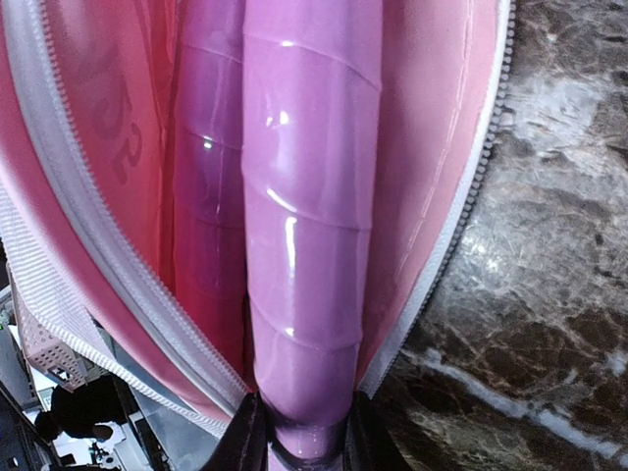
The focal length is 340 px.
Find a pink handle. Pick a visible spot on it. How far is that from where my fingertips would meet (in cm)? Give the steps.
Where the fingertips would meet: at (306, 406), depth: about 9.4 cm
Pink handle: at (312, 53), depth: about 5.1 cm
Ahead = object depth - fingertip depth = 5.1 - 9.4 = -4.3 cm
Right of the fingertips: about 0.1 cm
Down from the fingertips: about -8.3 cm
Distance = sqrt(ahead^2 + right^2 + down^2) = sqrt((-4.3)^2 + 0.1^2 + (-8.3)^2) = 9.3 cm
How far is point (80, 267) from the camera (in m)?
0.065
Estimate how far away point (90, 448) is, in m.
1.881
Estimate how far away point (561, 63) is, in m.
0.043
